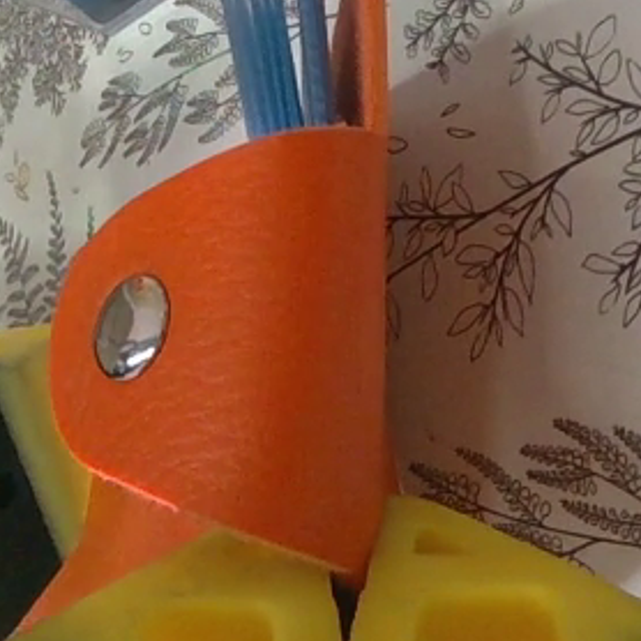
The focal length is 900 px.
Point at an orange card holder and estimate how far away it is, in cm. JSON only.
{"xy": [247, 326], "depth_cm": 7.4}
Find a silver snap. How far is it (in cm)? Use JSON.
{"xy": [132, 326], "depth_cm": 7.8}
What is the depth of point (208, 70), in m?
0.197
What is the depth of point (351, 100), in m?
0.094
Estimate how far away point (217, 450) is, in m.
0.071
